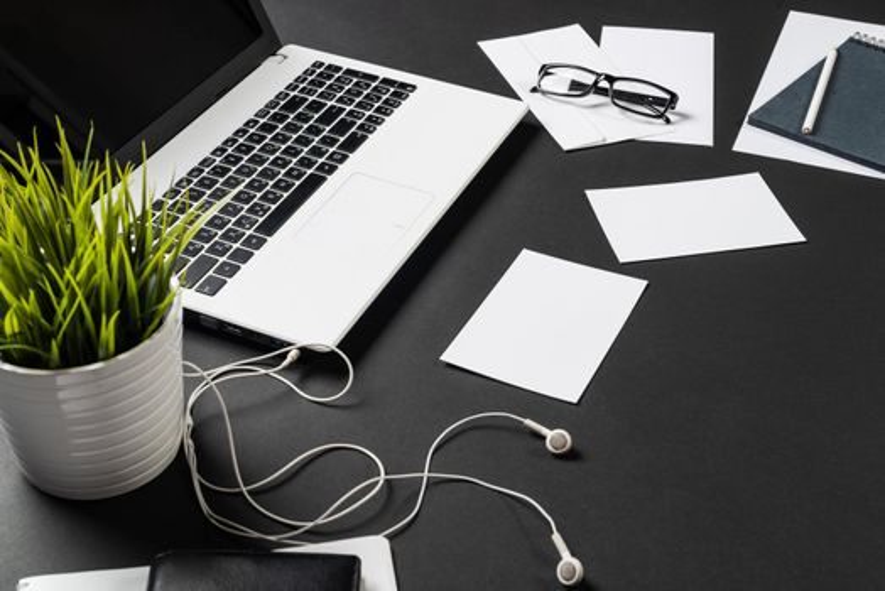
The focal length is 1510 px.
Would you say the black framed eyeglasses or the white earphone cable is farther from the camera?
The black framed eyeglasses.
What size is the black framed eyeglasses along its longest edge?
0.14 meters.
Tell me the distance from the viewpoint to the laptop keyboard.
1.31 meters.
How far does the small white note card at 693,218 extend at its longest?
0.16 meters.
